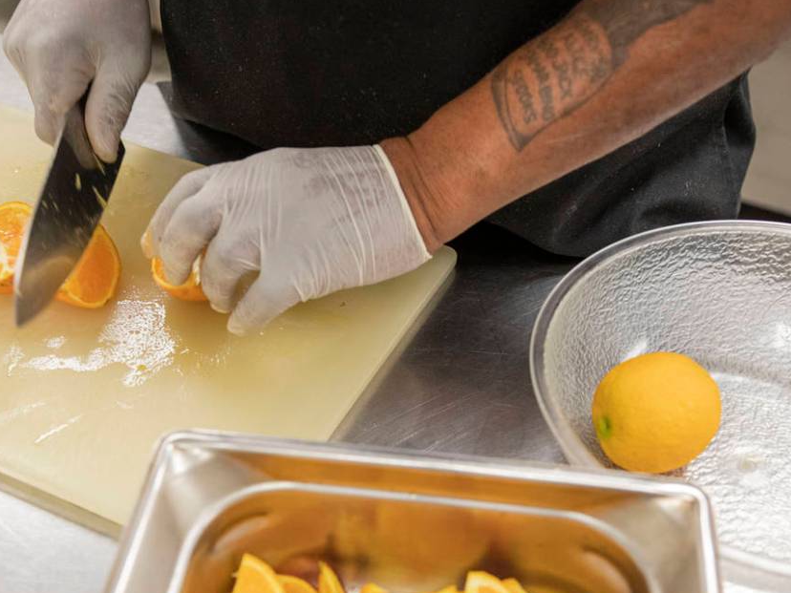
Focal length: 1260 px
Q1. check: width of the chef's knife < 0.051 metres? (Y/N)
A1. Y

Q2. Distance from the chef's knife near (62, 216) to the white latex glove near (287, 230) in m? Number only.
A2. 0.134

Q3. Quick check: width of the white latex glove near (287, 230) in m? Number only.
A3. 0.094

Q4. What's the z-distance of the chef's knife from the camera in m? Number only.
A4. 0.751

